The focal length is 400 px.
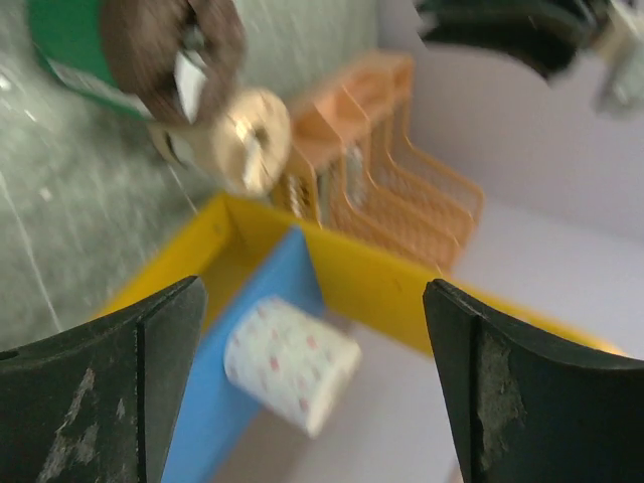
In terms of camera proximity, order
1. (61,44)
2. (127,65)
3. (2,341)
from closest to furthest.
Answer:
1. (127,65)
2. (61,44)
3. (2,341)

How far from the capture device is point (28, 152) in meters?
0.328

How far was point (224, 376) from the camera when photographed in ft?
1.438

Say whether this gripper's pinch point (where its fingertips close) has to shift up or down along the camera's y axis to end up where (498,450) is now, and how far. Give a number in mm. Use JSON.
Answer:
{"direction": "down", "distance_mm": 32}

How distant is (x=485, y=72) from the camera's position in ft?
2.371

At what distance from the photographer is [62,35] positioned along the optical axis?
0.278m

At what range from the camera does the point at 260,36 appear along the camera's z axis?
50.4cm

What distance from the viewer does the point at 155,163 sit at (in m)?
0.436

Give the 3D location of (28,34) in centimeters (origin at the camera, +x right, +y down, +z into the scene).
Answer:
(-23.0, -15.6, 30.0)

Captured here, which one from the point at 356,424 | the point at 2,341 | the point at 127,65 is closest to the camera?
the point at 127,65

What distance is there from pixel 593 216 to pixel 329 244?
63.6 cm

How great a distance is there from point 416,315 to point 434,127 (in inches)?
20.85

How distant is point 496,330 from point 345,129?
0.583 meters

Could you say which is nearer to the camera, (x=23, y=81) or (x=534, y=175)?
(x=23, y=81)

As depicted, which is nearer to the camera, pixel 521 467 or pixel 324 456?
pixel 521 467

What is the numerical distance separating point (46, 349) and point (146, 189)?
0.399 meters

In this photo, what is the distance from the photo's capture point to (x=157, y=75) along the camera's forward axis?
26.9 cm

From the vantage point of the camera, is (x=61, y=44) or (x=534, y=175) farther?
(x=534, y=175)

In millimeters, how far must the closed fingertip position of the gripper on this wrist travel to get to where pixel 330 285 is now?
407

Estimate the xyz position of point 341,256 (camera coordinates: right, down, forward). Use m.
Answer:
(0.014, 0.021, 0.471)

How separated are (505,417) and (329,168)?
576 millimetres

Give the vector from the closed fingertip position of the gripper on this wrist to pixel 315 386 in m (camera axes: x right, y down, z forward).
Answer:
(-0.011, 0.126, 0.230)

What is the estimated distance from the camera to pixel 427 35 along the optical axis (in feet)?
1.151

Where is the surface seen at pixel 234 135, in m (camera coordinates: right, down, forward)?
(-0.087, -0.095, 0.364)

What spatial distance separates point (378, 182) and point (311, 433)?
2.004 ft

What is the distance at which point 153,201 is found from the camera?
0.453 m

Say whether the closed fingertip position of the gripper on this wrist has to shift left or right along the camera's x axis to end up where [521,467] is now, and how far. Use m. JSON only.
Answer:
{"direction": "right", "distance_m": 0.044}
